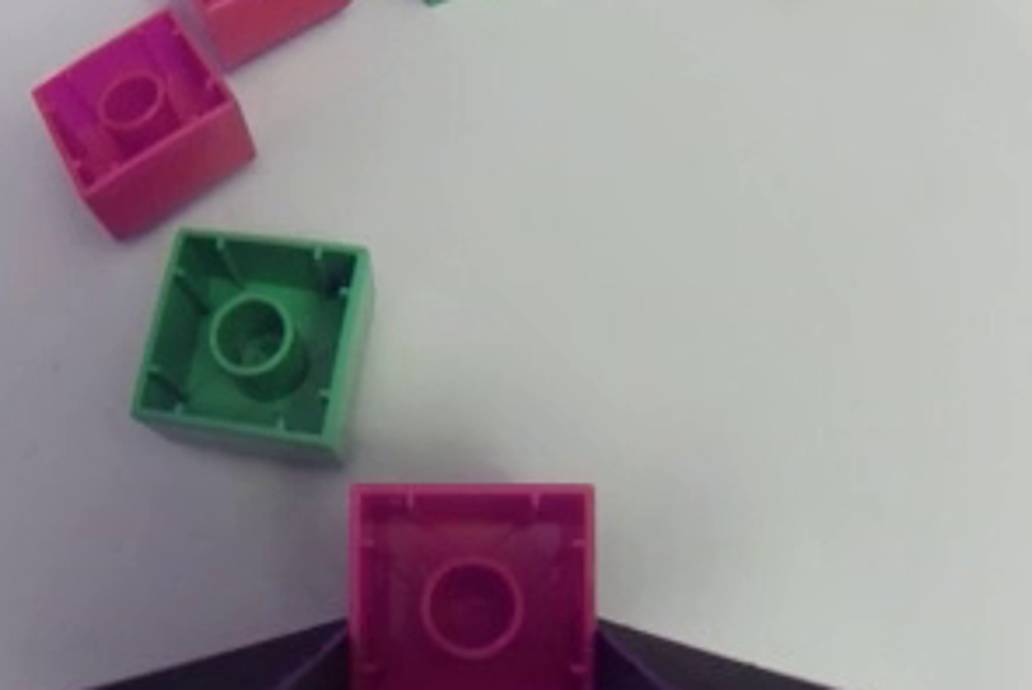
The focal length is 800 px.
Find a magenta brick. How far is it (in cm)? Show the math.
Pixel: (470, 555)
Edge pixels: (351, 605), (592, 605)
Apparent span = 592 − 351 = 241 px
Physical span ≈ 3.1 cm
Distance = focal length × physical span ÷ apparent span = 800 × 3.1 ÷ 241 = 10.3 cm
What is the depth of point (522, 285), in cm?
14.3
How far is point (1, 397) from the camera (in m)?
0.133
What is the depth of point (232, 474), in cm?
13.3
